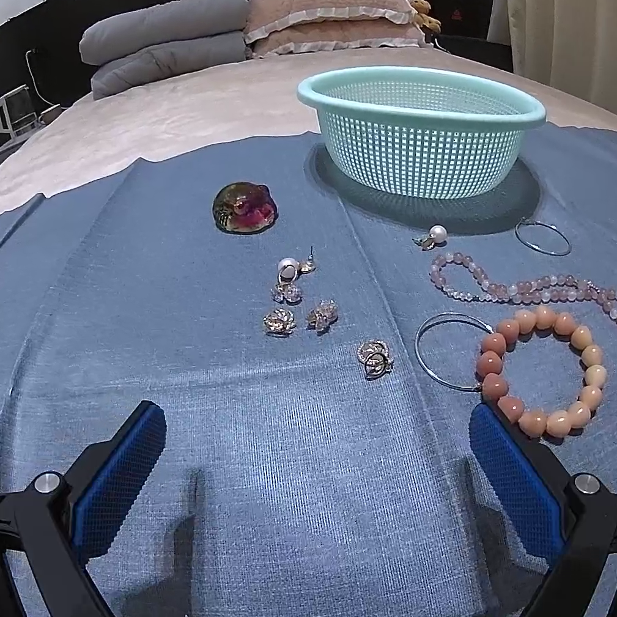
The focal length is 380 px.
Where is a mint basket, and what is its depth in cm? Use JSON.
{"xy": [419, 142], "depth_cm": 21.7}
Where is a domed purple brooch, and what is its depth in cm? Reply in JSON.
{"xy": [245, 207], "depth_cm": 24.4}
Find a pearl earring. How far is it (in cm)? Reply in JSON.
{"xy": [433, 236], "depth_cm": 22.8}
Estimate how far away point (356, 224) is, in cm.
24.9
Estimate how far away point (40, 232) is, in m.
0.294
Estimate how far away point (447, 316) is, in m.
0.181
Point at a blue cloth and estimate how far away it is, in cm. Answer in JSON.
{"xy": [256, 512], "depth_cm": 11.9}
